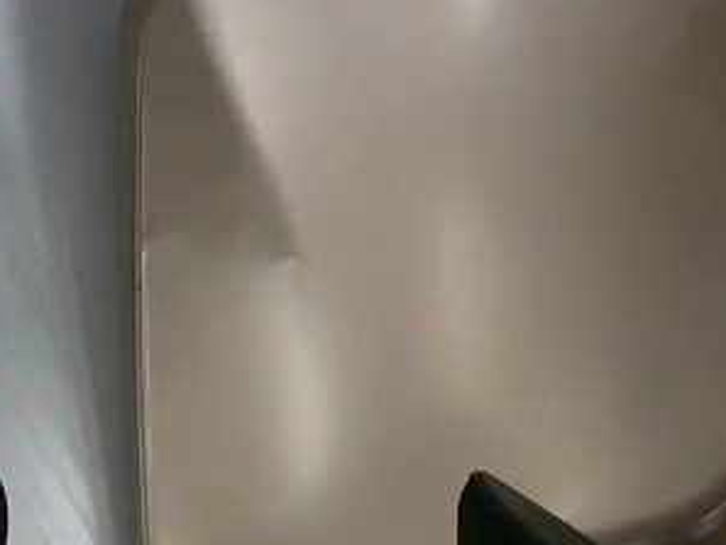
Of the two, the point at 712,81 and the point at 649,331, which one is farther back? Tell me briefly. Answer: That would be the point at 649,331.
Calculate the distance from the point at 106,428 to the point at 649,331. No need to be exact. Tell me briefly. Answer: My estimate is 14cm.
distance camera the point at 15,116
No need to be exact. Tell me briefly. Answer: About 15cm.
